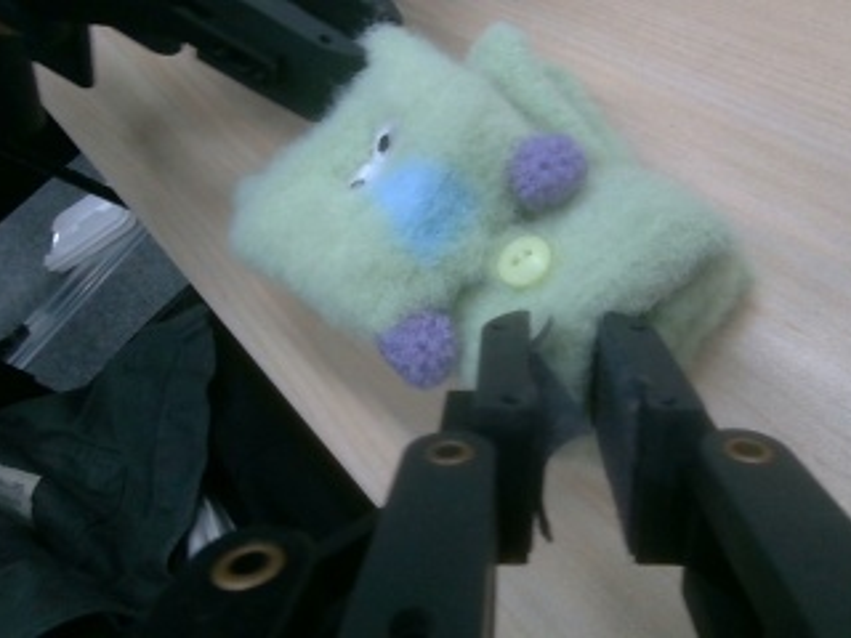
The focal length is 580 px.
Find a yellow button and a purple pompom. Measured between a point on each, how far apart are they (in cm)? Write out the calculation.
Yellow button: at (525, 259), depth ≈ 11.3 cm
Purple pompom: at (546, 166), depth ≈ 10.9 cm
Gap in the image plane ≈ 1.8 cm
Depth gap = 11.3 - 10.9 = 0.4 cm
Total distance = √(gap in the image plane² + depth gap²) = √(1.8² + 0.4²) = 1.8 cm
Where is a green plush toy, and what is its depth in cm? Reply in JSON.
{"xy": [461, 206], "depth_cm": 12.5}
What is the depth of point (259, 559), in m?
0.057
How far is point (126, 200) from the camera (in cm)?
23.0
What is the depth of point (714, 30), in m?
0.168
